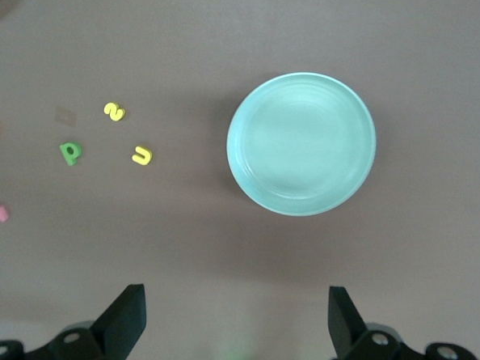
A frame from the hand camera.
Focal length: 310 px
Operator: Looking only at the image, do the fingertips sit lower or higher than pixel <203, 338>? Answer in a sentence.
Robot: The fingertips are higher in the image.
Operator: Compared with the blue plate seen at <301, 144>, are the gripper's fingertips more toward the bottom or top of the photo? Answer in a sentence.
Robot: The gripper's fingertips are nearer the bottom of the photo than the blue plate seen at <301, 144>.
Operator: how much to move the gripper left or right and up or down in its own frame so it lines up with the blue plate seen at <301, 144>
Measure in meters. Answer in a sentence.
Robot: The sideways and vertical offset from the gripper's axis to the blue plate seen at <301, 144> is 0.071 meters to the right and 0.077 meters up.
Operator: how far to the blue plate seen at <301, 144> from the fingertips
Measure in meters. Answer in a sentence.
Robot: Distance from the claw tips to the blue plate seen at <301, 144> is estimated at 0.307 meters.
